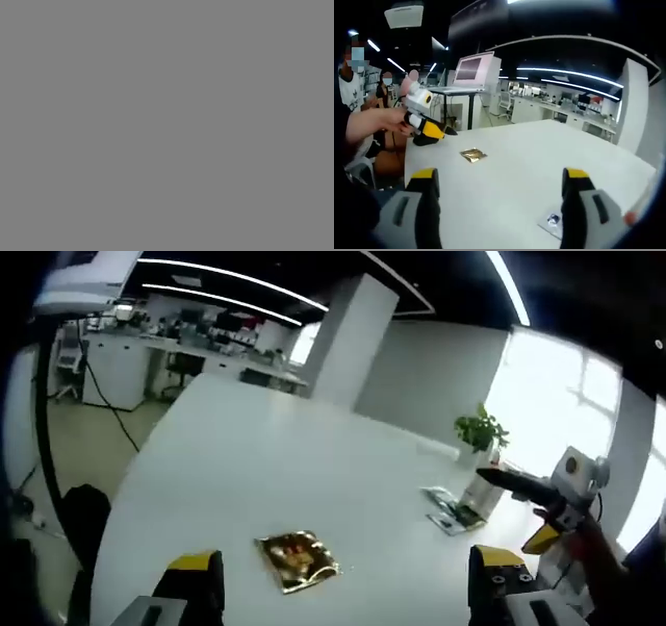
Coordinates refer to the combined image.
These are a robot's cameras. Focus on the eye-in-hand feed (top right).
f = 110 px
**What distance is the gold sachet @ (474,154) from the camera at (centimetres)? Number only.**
32.1

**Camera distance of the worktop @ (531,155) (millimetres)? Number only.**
357

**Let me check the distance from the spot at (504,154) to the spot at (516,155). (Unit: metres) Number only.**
0.040

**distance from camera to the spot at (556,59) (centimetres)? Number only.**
334.8

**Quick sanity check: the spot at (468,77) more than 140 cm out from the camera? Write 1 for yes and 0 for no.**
0

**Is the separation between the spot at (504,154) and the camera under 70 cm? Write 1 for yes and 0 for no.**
1

